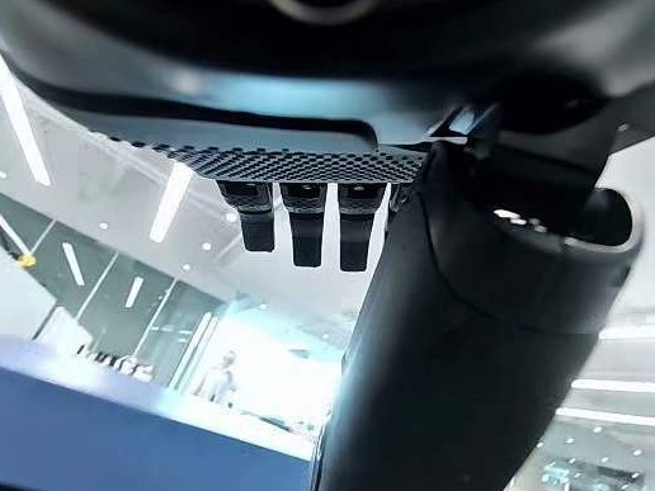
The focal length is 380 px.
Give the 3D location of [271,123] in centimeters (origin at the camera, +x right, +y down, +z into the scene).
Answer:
(-0.9, -2.0, 6.3)

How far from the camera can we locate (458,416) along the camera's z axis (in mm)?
71

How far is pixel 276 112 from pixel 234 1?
0.051 feet

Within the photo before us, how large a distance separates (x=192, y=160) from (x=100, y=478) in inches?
5.12

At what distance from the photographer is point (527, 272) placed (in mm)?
59

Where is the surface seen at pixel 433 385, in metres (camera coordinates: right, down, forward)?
(0.019, 0.026, 0.070)

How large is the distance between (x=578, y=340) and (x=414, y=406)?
31mm

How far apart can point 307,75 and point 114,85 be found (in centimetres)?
2.8

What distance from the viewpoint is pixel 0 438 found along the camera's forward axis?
134 mm

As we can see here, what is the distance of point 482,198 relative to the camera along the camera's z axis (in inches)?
2.37

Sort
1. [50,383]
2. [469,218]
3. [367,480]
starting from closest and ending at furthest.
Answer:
[469,218] < [367,480] < [50,383]

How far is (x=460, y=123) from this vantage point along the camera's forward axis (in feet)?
0.193

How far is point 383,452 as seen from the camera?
0.261ft

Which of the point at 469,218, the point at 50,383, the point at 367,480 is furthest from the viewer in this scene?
the point at 50,383

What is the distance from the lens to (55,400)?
146 mm

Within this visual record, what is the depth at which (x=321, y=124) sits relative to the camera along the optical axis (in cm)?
6.3

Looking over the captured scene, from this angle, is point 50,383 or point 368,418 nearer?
point 368,418

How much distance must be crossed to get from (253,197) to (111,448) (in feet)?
0.359

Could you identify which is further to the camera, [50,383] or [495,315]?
[50,383]

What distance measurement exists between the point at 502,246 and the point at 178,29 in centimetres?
5.4

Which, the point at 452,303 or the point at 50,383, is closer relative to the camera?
the point at 452,303

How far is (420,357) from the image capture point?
70 millimetres

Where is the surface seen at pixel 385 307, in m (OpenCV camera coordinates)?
(0.011, 0.012, 0.074)
